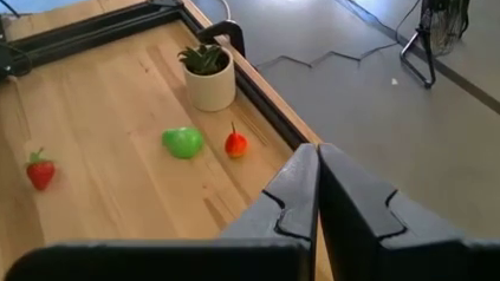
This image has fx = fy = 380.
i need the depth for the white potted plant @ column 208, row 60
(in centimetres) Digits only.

56.7

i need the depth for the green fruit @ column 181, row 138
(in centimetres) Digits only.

53.5

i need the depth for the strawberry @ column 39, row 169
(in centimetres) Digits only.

48.8

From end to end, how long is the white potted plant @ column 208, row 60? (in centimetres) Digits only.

10.1

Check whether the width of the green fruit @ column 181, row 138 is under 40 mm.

Nope.

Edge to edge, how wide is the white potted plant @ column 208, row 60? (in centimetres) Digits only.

7.2

